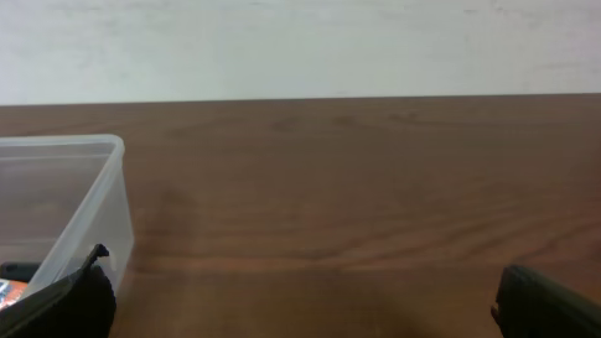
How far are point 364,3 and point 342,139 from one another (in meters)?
0.195

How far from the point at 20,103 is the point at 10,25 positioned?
120mm

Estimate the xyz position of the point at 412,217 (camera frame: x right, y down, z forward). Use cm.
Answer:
(10.5, 4.5, 38.2)

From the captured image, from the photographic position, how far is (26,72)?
0.573 m

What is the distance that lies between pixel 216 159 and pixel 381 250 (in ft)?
0.731

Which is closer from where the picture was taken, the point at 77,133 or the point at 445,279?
the point at 445,279

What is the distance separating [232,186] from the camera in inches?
16.68

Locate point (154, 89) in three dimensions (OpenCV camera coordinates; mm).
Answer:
(-219, -119, 596)

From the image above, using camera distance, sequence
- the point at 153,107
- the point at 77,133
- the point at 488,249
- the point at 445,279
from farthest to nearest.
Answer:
the point at 153,107 > the point at 77,133 > the point at 488,249 > the point at 445,279

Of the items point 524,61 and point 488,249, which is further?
point 524,61

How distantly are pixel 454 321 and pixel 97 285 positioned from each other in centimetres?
26.3

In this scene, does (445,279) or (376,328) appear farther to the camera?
(445,279)

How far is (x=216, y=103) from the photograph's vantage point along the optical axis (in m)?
0.603

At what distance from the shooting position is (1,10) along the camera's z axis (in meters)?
0.522

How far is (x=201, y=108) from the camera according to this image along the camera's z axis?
23.24 inches

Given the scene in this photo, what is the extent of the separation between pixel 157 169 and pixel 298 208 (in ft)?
0.565

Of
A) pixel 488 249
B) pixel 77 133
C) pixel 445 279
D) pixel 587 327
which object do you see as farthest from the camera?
pixel 77 133

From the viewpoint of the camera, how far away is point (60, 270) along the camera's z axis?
204 millimetres

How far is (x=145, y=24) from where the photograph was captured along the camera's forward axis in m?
0.540

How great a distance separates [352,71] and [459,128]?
0.569ft

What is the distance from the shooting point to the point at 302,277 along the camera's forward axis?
1.055 ft

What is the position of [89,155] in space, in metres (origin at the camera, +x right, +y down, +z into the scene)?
(-0.162, -0.011, 0.308)

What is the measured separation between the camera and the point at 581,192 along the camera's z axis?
0.414 m
